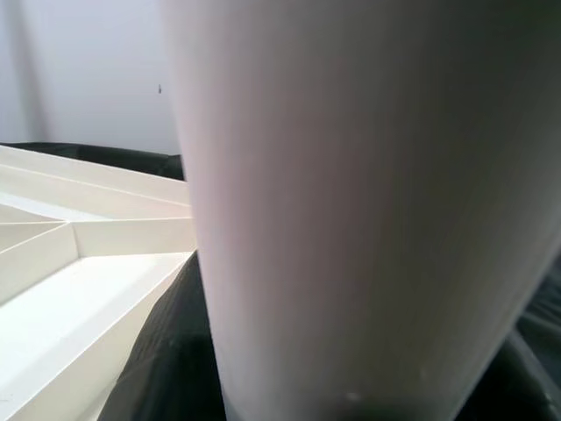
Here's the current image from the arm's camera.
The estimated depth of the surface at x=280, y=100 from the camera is 0.04 meters.
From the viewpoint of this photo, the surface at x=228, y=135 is 0.05 meters away.
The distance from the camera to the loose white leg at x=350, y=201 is 0.05 meters.
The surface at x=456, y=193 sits 0.04 meters from the camera.
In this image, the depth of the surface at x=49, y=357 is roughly 0.21 meters.
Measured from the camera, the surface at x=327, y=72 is 0.04 meters away.
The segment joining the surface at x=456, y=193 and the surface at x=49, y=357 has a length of 0.25 meters.
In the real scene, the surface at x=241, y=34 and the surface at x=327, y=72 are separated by 0.01 meters, point to point.
